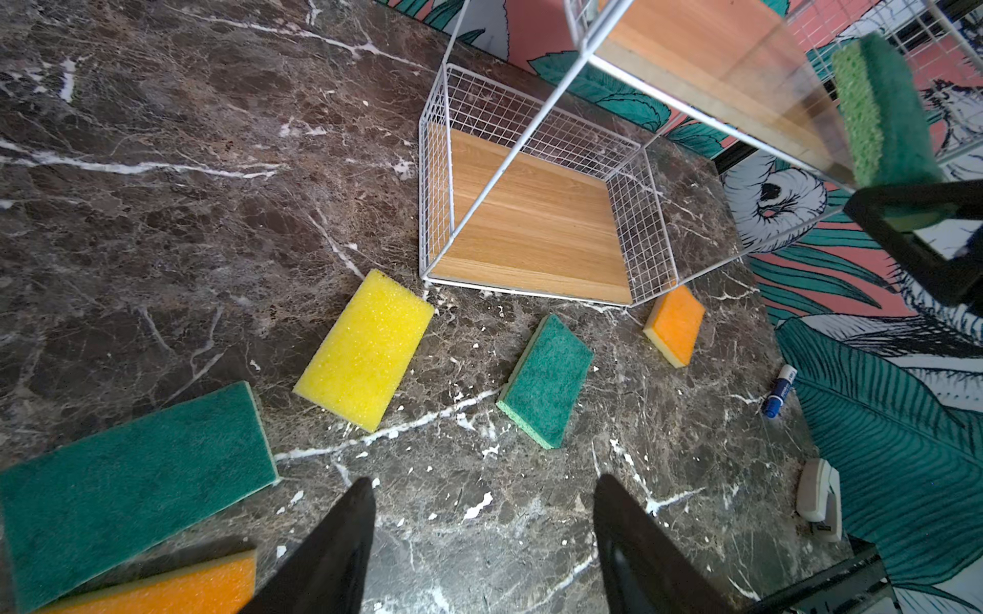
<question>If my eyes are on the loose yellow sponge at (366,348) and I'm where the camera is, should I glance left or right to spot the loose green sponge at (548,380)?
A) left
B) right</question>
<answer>B</answer>
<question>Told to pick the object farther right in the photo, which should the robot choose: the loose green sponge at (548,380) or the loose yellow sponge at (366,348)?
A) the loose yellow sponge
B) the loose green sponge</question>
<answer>B</answer>
